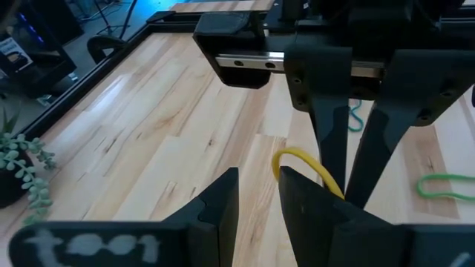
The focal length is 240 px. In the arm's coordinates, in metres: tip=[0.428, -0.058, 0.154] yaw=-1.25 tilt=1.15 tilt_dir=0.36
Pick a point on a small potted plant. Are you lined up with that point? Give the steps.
Small potted plant: pixel (20, 182)
Spot straight below the gripper: below the image
Gap right in the image ~ -0.306 m
Gap up in the image ~ 0.113 m
Image right, in the arm's axes = (cos(yaw), sin(yaw)) = (cos(-1.25), sin(-1.25)) = (0.315, -0.949)
Image up, in the arm's axes = (-sin(yaw), cos(yaw)) = (0.949, 0.315)
Move = gap right * image right + gap up * image up = -0.306 * (0.315, -0.949) + 0.113 * (0.949, 0.315) = (0.011, 0.326) m
Goal = tip + move = (0.428, -0.058) + (0.011, 0.326) = (0.439, 0.268) m
Length of the move = sqrt(0.011**2 + 0.326**2) = 0.326 m
Lined up (within 0.02 m)? 0.326 >= 0.02, so no
